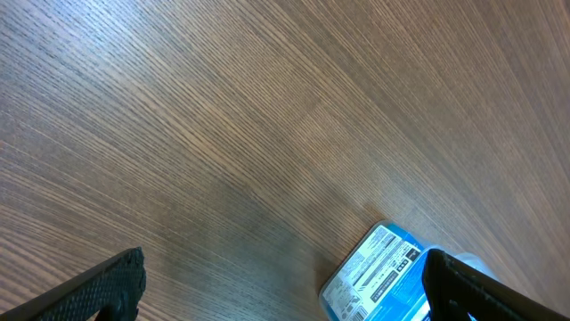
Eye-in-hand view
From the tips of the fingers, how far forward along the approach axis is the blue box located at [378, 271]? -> 12.5 cm
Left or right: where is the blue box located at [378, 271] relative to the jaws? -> right
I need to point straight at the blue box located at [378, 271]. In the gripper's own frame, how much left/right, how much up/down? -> right: 8.7 cm, down: 13.8 cm
